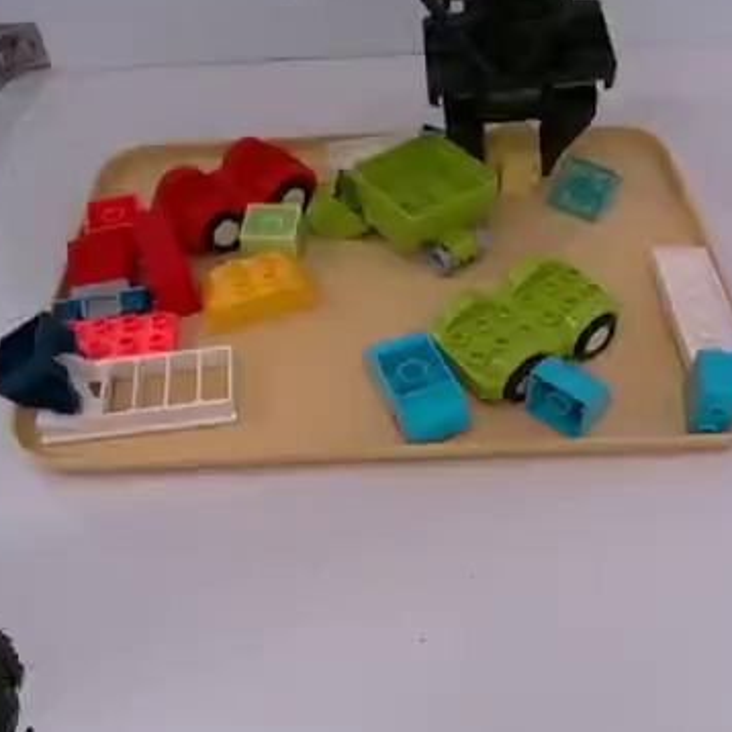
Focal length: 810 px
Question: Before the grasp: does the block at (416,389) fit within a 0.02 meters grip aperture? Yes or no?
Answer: no

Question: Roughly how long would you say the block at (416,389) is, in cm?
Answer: 5.9 centimeters

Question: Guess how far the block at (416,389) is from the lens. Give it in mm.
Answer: 390 millimeters

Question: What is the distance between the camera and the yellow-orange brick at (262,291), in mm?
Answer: 437 millimeters

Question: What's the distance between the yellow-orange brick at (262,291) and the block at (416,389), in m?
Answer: 0.108 meters

